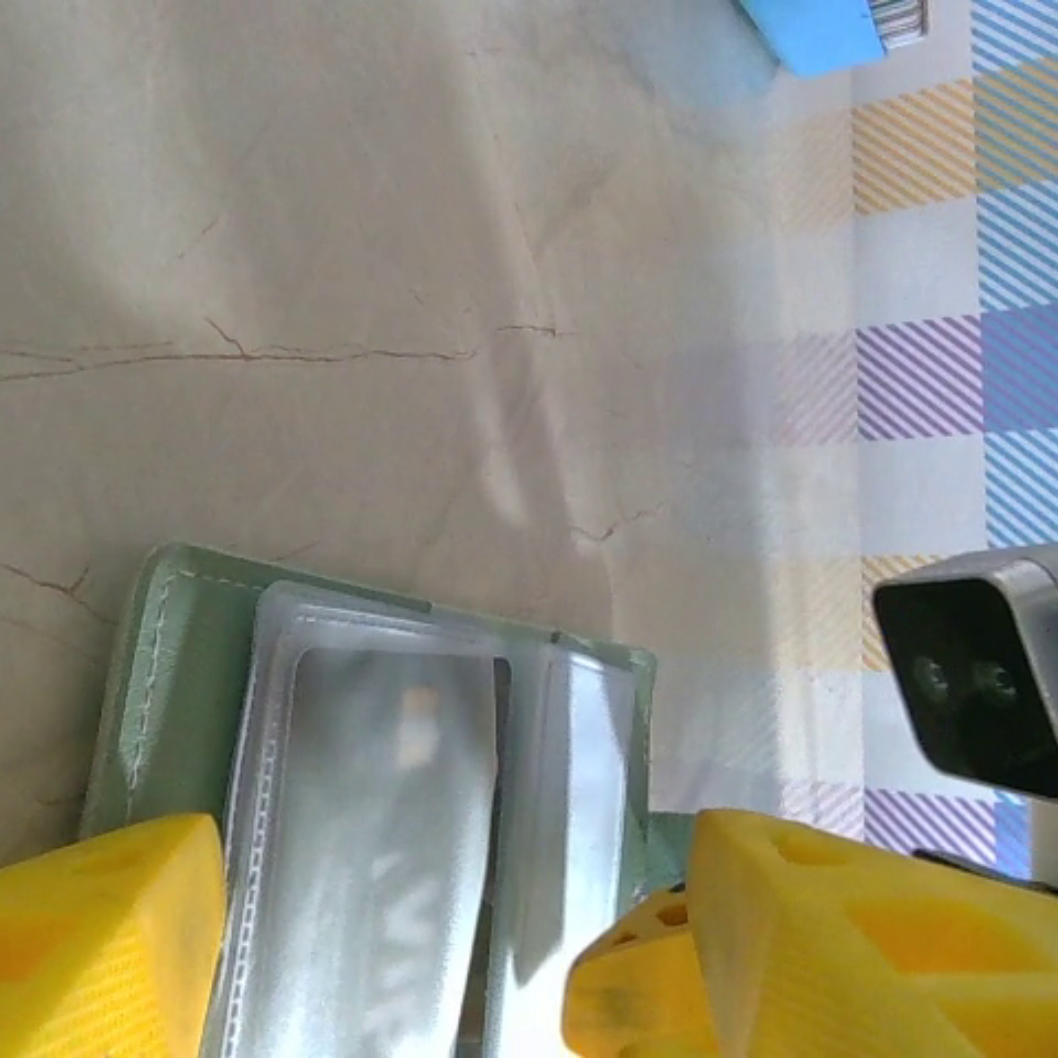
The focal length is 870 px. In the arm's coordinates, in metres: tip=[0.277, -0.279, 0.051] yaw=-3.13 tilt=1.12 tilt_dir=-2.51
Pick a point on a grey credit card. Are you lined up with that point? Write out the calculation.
Grey credit card: at (393, 816)
Spot straight below the gripper: (280, 832)
Offset right in the picture ≈ 0.022 m
Offset up in the picture ≈ -0.002 m
Picture right, in the arm's axes = (cos(yaw), sin(yaw)) = (cos(-3.13), sin(-3.13)) = (-1.000, -0.012)
Picture up, in the arm's axes = (-sin(yaw), cos(yaw)) = (0.012, -1.000)
Move = offset right × picture right + offset up × picture up = 0.022 × (-1.000, -0.012) + (-0.002) × (0.012, -1.000) = (-0.022, 0.002) m
New position = tip + move = (0.277, -0.279) + (-0.022, 0.002) = (0.255, -0.277) m
Length of the move = √((-0.022)² + 0.002²) = 0.022 m
Lined up (within 0.02 m)? 0.022 ≥ 0.02, so no
